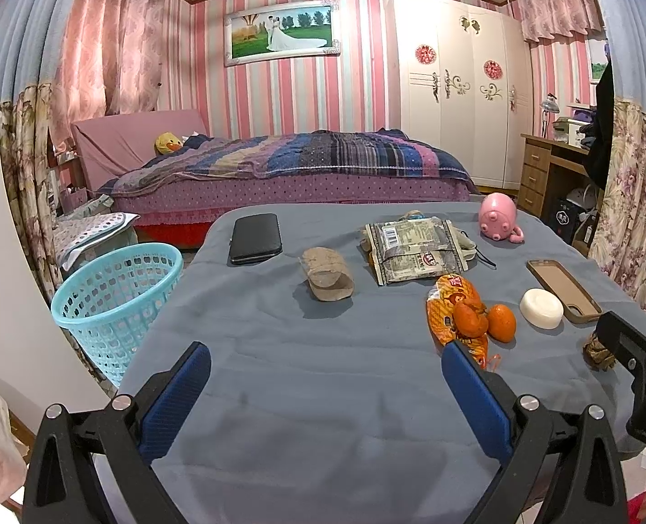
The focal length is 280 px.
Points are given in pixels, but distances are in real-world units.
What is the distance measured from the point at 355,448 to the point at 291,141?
2.07 metres

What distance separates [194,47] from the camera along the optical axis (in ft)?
8.03

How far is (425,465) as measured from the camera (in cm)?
14.5

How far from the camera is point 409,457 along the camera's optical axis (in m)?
0.15

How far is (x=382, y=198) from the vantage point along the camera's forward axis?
1324 mm

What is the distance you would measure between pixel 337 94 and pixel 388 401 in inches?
129.69

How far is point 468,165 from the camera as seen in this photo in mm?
2519

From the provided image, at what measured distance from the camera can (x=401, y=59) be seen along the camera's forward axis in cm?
207.0

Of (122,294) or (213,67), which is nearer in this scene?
(122,294)

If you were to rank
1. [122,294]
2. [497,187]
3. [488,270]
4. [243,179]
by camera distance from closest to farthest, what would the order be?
[488,270] < [122,294] < [243,179] < [497,187]

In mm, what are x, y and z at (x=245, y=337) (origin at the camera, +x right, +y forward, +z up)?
(-77, 266, -75)

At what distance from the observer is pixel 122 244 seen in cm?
83.5

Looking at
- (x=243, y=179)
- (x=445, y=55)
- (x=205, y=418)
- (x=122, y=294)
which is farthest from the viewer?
(x=445, y=55)

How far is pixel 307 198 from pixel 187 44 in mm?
3024

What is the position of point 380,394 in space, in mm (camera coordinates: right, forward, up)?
(46, 204, -106)

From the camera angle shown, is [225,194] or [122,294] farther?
[225,194]

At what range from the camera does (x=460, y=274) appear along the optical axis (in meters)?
0.35

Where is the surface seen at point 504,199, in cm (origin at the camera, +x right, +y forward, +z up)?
(33.6, 43.5, 11.7)

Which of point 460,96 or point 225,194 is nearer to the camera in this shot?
point 225,194

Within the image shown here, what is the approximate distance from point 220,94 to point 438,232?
11.222ft

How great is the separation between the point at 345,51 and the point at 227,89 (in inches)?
57.00

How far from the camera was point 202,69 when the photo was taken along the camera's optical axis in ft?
8.55

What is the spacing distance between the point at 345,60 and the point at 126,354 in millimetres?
3362
